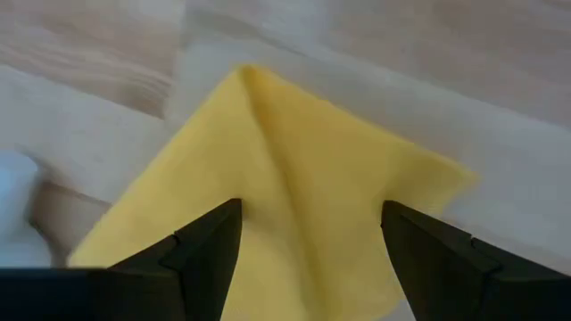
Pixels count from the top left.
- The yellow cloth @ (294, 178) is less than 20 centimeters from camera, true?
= Yes.
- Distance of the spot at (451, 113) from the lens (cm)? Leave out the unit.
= 10.3
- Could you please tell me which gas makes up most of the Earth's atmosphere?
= Nitrogen
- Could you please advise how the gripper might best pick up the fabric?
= Pinch a raised fold gently, then lift
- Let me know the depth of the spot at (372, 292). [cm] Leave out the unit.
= 12.1
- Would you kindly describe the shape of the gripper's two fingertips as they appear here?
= Angular, narrowing towards the tips
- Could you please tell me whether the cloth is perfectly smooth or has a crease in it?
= It has a crease
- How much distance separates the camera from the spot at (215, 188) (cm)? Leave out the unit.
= 11.3
